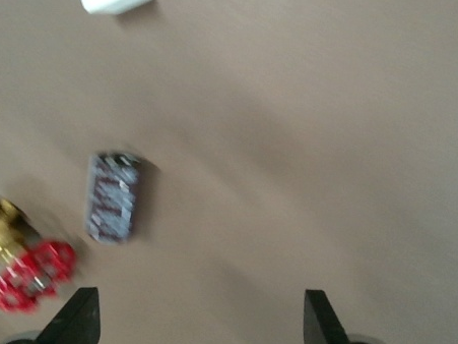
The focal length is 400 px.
In 3D, how far are the fingertips from the red-handled valve? Tell me briefly. -> The Euclidean distance from the gripper fingertips to the red-handled valve is 12.0 cm.
